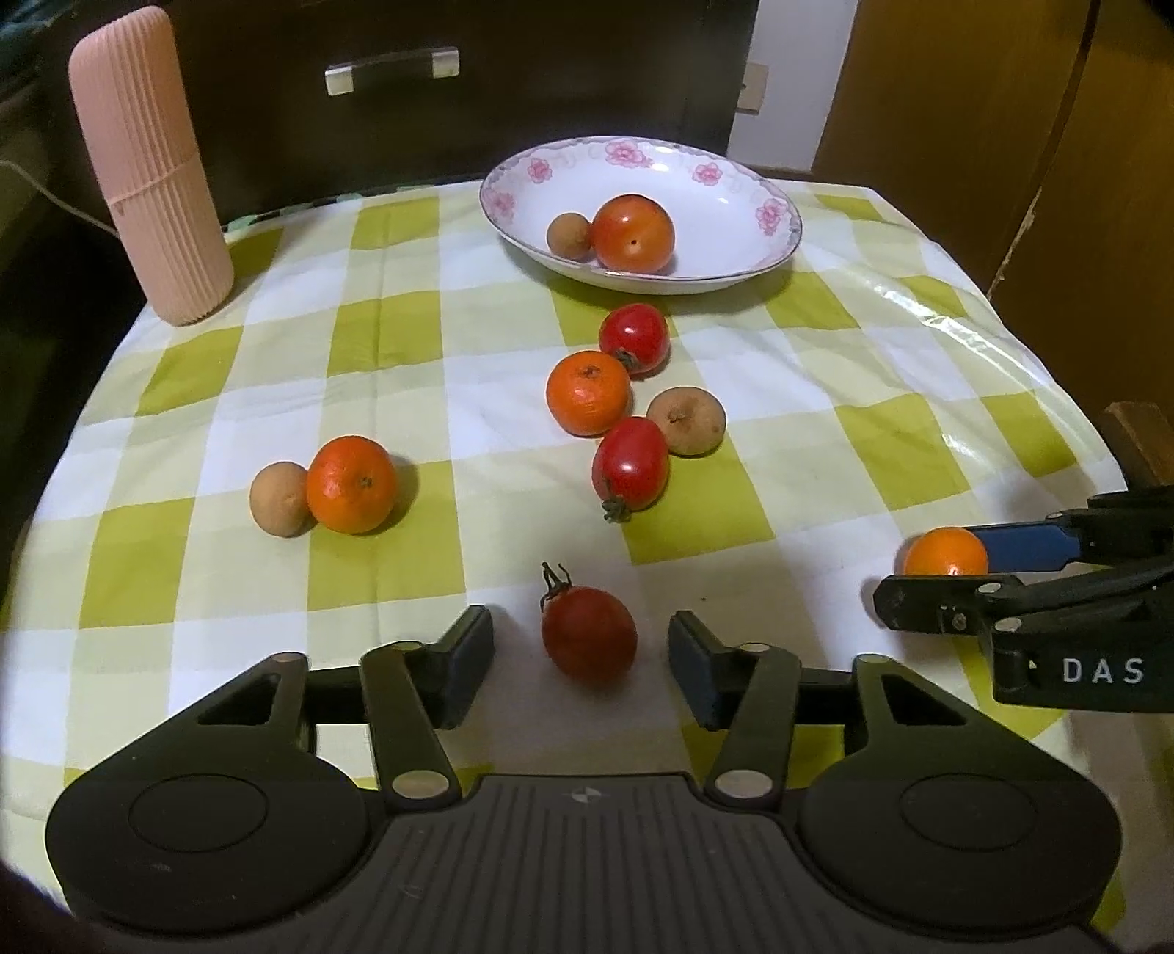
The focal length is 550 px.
<question>Which side of the frame, left or right, would you cut away to lose the orange-red fruit @ <352, 472> while keeping the red tomato @ <629, 468>?</question>
<answer>left</answer>
<question>Would the orange-red fruit @ <352, 472> get closer to the centre if the camera's view shifted right?</question>
<answer>no</answer>
